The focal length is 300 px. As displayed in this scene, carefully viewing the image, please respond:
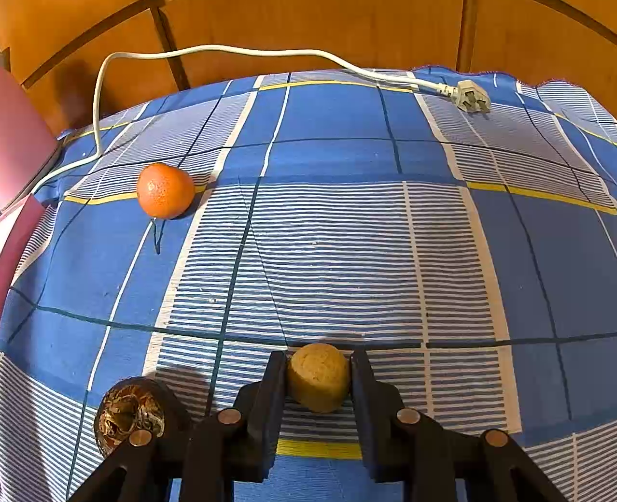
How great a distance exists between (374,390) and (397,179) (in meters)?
0.137

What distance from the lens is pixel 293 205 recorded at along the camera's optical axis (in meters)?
0.179

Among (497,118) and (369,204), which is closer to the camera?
(369,204)

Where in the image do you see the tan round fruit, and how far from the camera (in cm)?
(318, 377), 10.1 cm

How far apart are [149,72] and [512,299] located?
1.597 feet

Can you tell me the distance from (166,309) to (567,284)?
0.748 ft

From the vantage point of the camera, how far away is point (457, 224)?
6.16 inches

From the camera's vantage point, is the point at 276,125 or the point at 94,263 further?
the point at 276,125

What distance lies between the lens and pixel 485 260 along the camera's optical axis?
0.140 meters

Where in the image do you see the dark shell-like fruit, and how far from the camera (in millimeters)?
(132, 414), 89 millimeters

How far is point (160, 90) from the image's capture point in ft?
1.170

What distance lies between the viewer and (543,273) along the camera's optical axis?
0.428 ft

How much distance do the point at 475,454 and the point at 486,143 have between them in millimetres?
232

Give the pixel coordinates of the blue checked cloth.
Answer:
(420, 257)

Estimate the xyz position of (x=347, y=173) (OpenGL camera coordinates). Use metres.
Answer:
(0.026, 0.052, -0.191)

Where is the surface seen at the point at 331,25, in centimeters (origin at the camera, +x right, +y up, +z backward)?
(2.5, 27.6, -28.4)

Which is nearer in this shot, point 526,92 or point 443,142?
point 443,142

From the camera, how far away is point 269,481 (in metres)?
0.090

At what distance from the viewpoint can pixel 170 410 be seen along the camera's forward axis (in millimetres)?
95

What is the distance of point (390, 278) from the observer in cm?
14.1
